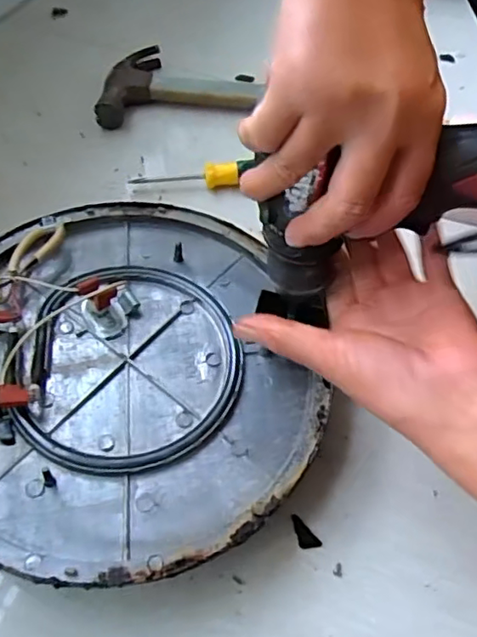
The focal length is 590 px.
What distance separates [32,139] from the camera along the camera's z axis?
2.029 feet

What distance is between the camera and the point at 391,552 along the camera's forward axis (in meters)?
0.384

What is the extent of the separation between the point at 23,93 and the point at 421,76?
0.555 m

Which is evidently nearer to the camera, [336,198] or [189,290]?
[336,198]

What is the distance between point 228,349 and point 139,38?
0.512m

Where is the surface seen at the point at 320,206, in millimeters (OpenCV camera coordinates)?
(37, -51, 263)

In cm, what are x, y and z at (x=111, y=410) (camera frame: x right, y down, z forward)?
(-8.3, 6.0, 39.3)

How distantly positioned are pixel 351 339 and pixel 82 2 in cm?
69.4

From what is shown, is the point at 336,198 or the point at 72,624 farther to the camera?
the point at 72,624

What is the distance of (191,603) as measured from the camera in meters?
0.367

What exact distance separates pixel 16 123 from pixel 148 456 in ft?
1.432

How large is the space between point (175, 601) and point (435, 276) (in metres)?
0.247

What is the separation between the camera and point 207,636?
1.167 ft

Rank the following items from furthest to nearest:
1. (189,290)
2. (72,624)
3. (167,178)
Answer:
(167,178) > (189,290) > (72,624)

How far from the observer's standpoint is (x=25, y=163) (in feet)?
1.937

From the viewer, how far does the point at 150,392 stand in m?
0.402

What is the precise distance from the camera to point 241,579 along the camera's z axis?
1.231ft

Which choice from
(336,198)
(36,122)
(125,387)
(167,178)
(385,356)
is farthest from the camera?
(36,122)

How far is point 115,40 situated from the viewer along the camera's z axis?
75.2 centimetres

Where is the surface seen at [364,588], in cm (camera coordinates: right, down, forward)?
(7.8, 16.6, 37.3)

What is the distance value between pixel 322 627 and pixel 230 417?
0.442 feet

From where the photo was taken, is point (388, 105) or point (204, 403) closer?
point (388, 105)

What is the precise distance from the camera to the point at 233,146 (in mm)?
603
